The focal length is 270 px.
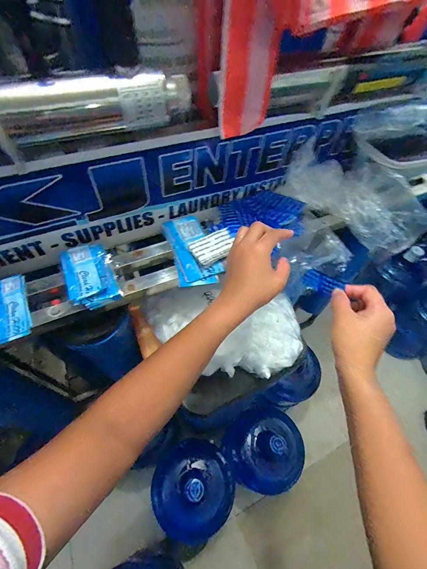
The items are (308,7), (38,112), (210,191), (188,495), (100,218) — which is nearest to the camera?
(308,7)

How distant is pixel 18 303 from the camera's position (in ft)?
1.24

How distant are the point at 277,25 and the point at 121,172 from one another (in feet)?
0.83

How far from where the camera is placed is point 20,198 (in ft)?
1.13

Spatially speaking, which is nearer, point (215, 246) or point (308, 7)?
point (308, 7)

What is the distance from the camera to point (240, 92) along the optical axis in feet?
1.11

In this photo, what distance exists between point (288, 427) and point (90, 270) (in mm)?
846

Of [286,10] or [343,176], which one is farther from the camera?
[343,176]

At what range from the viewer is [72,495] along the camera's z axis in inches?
9.54

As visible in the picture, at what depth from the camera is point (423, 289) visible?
128.4 cm

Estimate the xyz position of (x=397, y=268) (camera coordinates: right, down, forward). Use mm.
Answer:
(919, -78, 1328)

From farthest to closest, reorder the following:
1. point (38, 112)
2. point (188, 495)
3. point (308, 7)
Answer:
1. point (188, 495)
2. point (38, 112)
3. point (308, 7)

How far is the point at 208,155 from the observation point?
0.42 metres

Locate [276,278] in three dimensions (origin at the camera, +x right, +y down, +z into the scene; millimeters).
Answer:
(79, -7, 334)

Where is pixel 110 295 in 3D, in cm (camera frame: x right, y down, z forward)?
(-15.0, 1.6, 38.6)

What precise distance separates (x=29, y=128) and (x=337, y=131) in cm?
48.9

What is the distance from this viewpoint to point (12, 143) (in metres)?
0.28

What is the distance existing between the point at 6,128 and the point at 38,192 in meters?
0.09

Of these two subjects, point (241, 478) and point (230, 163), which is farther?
point (241, 478)

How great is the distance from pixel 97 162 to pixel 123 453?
0.35 meters

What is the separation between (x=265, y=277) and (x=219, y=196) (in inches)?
9.19

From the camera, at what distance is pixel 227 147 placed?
41.9 cm

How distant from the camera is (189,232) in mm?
471
